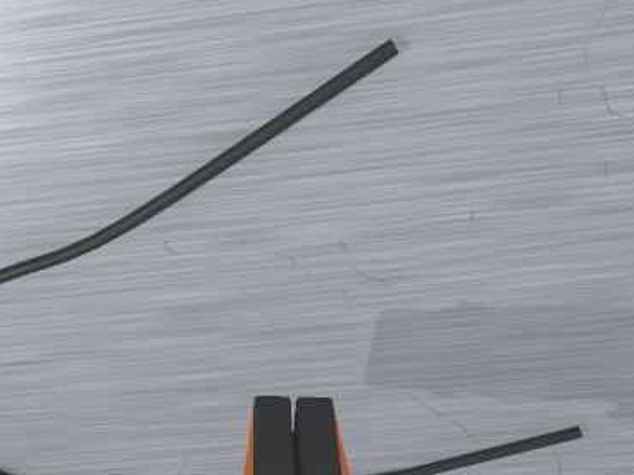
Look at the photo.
- How far are the tips of the gripper jaws from point (633, 329), in centimeters? A rough figure will do.
- I'd put it at 9 centimetres.
- Along the approach axis only, how far from the fingertips to point (130, 11), in centimeters? A rough figure will do.
- Around 4 centimetres forward.
- distance left right from fingers to point (130, 11), in centimeters? A rough figure will do.
- 3 centimetres left to line up with point (130, 11).
